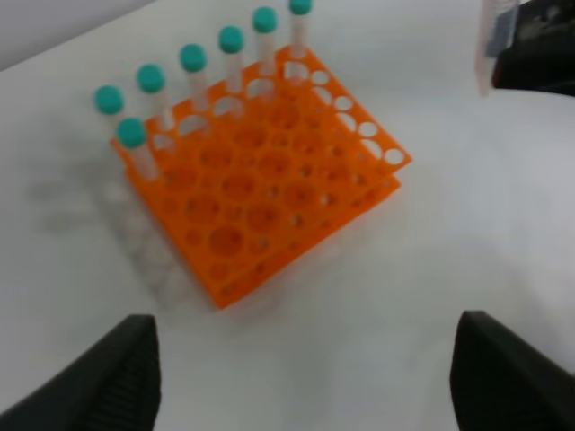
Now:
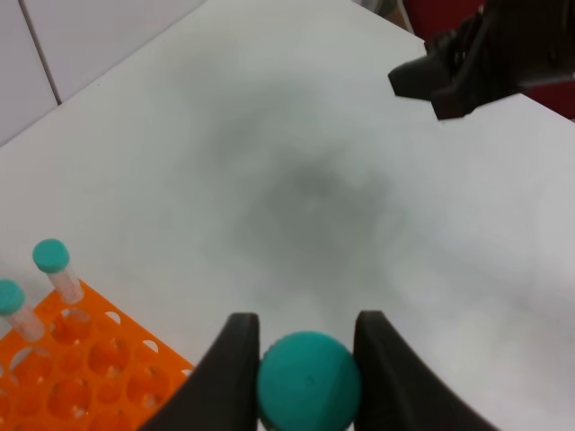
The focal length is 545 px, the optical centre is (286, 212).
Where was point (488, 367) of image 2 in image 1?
out of view
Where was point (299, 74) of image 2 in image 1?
out of view
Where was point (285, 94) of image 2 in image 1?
out of view
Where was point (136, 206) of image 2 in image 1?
[344, 21]
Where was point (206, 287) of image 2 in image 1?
[389, 89]
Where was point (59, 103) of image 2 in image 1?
out of view
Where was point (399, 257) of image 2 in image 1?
[565, 102]
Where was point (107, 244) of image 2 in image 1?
[317, 43]
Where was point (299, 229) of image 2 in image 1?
[478, 63]
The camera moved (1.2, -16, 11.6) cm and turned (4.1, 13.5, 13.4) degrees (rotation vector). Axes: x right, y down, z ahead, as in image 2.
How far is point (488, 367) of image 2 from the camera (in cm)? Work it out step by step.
Same point in image 1: out of view, so can't triangulate
Estimated depth ≈ 45.9 cm
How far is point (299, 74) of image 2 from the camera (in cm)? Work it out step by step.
Same point in image 1: out of view, so can't triangulate
Estimated depth ≈ 63.1 cm
